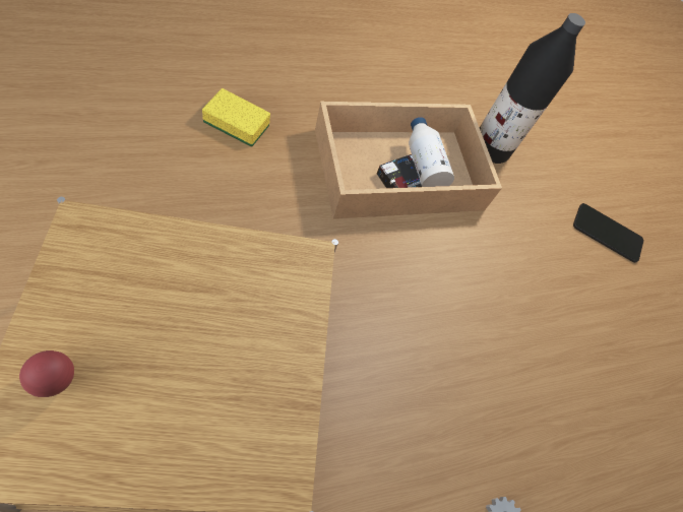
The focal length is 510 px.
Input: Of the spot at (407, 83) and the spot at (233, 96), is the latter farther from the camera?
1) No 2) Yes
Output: 1
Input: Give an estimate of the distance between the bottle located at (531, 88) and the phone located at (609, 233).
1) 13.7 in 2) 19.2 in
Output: 1
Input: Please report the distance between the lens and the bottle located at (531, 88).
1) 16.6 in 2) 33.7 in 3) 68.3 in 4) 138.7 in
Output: 2
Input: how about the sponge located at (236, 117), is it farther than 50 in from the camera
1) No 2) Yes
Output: 1
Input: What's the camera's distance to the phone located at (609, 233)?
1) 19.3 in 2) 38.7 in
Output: 2
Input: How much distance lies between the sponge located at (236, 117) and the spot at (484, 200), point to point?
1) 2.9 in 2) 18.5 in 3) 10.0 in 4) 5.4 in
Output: 2
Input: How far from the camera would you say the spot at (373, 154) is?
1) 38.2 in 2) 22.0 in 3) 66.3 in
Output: 1
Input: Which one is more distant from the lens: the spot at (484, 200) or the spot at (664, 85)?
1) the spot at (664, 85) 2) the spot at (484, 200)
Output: 1
